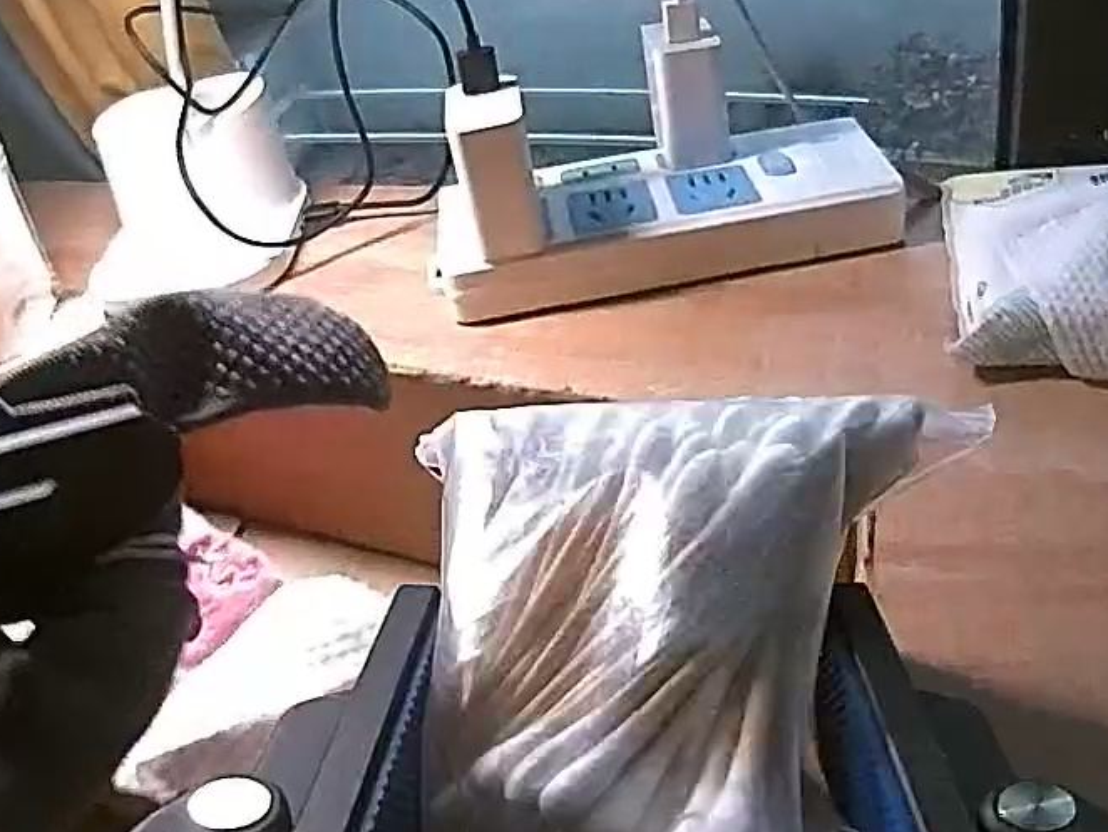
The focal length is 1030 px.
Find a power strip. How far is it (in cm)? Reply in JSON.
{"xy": [807, 191], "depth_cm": 40.9}
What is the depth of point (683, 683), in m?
0.100
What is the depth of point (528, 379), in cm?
37.8
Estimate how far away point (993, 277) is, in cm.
35.1
